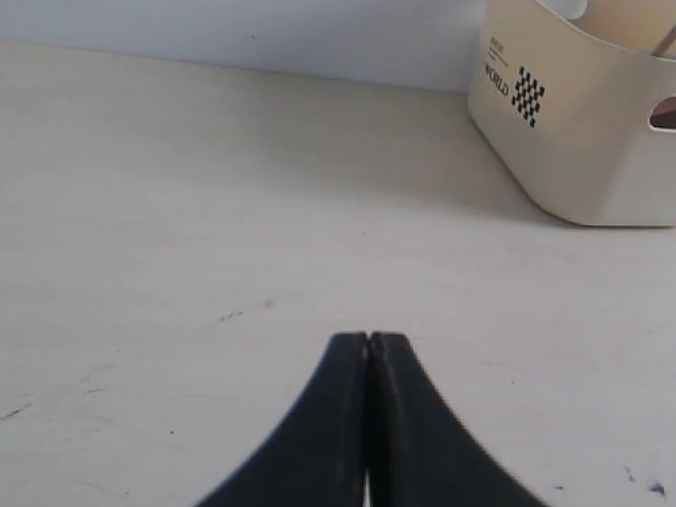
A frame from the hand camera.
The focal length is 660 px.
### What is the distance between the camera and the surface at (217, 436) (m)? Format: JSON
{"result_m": 0.323}

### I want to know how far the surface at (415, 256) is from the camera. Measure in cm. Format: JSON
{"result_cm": 45.2}

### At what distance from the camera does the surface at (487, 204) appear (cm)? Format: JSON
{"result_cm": 51.8}

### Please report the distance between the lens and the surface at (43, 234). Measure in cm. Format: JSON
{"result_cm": 42.1}

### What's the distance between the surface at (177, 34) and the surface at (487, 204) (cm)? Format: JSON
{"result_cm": 34.2}

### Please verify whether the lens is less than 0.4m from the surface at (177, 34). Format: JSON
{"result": false}

